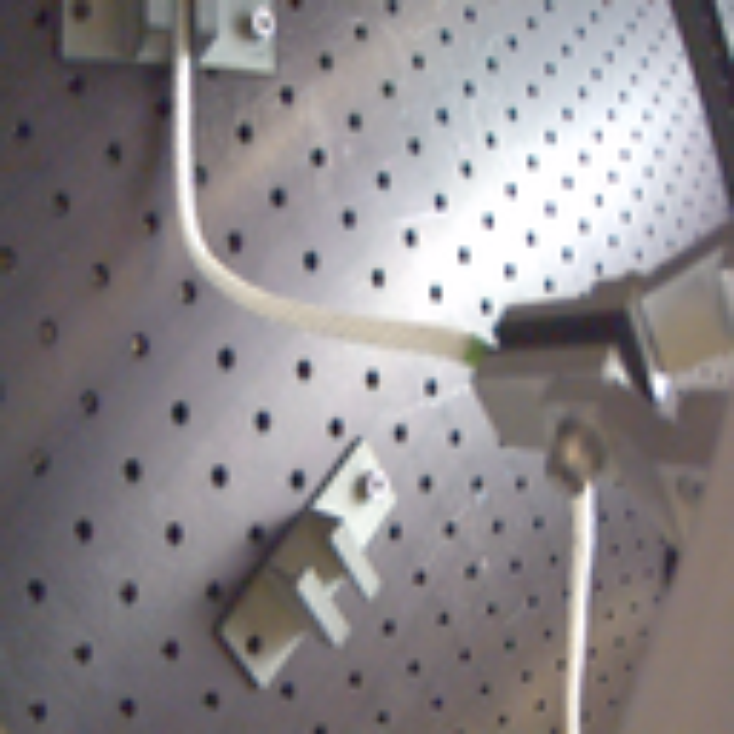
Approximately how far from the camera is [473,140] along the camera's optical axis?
12.36 inches

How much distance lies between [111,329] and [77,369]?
17mm

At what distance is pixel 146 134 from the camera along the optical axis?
0.217m

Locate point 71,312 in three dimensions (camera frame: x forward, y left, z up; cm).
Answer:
(20.2, 11.0, 1.6)

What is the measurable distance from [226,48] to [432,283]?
0.132 metres

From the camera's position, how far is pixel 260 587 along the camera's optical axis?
242mm

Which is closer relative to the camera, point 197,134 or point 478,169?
point 197,134

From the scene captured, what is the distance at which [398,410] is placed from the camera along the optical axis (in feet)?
0.938

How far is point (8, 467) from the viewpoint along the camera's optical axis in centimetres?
18.9

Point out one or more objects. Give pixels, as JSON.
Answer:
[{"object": "cable", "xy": [289, 301]}]

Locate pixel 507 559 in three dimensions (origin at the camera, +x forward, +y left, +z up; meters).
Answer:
(0.329, -0.076, -0.080)

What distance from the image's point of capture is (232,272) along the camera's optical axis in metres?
0.239

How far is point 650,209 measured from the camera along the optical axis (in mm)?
420

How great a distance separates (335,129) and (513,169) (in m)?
0.117

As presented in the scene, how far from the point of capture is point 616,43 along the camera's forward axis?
0.400 metres

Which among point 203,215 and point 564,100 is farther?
point 564,100

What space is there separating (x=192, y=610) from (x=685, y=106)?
0.486 m

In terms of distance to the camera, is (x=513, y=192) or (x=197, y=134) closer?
(x=197, y=134)
